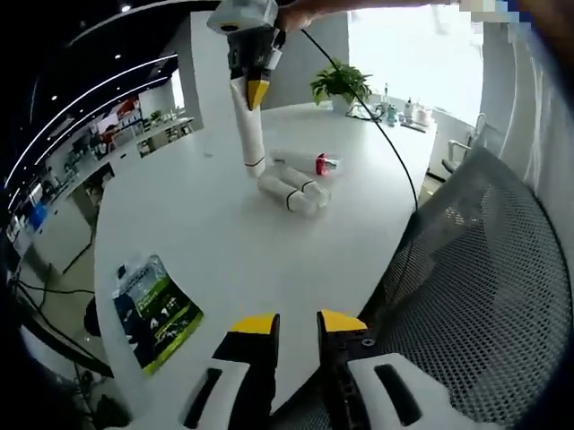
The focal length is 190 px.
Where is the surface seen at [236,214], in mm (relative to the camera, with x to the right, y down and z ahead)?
(-100, -19, 304)

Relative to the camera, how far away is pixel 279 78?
234.9 cm

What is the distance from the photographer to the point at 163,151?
0.705m

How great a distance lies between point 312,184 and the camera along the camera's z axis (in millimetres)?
309

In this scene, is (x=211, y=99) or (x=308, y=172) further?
(x=211, y=99)

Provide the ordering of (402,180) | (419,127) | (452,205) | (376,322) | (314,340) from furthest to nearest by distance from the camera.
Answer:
(419,127) > (402,180) > (452,205) > (376,322) > (314,340)

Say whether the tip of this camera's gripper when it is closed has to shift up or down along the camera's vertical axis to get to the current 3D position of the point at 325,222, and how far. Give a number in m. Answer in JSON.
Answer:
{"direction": "up", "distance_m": 0.056}

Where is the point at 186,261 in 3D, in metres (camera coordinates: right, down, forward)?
(-0.157, 0.050, 0.235)

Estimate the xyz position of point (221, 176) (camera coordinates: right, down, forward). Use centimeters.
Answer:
(-17.7, -11.6, 41.2)

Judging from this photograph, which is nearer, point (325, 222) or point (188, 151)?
point (325, 222)

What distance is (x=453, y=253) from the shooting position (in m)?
0.158

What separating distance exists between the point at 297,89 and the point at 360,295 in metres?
3.056

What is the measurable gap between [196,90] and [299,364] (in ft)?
9.541

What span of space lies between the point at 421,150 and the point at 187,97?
3009 millimetres

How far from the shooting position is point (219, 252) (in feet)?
0.804

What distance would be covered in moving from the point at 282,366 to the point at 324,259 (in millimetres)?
136

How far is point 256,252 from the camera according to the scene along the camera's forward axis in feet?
0.800

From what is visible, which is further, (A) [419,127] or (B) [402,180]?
(A) [419,127]

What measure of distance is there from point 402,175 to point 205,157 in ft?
1.872

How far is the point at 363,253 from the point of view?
23.3 centimetres

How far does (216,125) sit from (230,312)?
1094 mm

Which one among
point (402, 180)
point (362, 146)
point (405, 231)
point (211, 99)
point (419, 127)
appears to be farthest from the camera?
point (211, 99)

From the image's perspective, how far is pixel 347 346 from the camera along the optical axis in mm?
67

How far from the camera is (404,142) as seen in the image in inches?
23.05

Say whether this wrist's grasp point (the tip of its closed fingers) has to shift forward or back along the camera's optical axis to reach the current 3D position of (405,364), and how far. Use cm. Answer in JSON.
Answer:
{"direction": "back", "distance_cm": 7.8}

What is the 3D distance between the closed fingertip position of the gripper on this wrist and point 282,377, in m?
0.088

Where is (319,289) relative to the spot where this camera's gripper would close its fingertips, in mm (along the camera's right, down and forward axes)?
(29, 20, 76)
